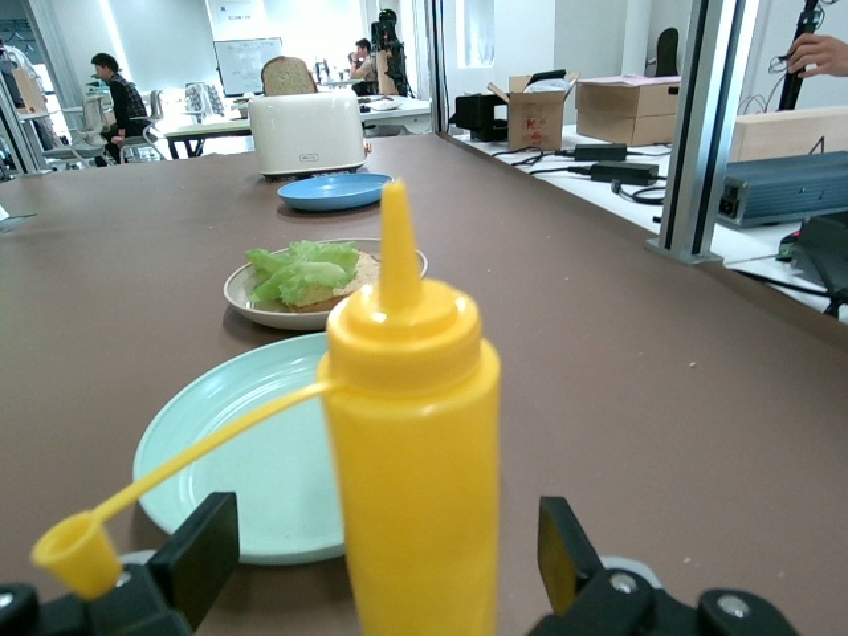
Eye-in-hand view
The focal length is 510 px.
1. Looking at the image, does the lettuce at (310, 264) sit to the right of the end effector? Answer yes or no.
no
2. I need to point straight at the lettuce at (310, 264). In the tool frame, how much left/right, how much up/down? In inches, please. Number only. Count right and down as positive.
[-3.3, -3.0]
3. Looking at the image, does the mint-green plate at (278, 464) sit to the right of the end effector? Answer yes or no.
no
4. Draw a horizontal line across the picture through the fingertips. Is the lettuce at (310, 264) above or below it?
above
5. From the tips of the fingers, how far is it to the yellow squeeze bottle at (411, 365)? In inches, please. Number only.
2.8
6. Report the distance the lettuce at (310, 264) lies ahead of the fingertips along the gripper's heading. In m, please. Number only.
0.280
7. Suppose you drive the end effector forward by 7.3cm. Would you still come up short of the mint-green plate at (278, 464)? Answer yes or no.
yes
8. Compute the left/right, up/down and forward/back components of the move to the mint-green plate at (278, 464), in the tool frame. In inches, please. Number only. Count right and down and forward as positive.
[-2.9, 1.5, 4.9]
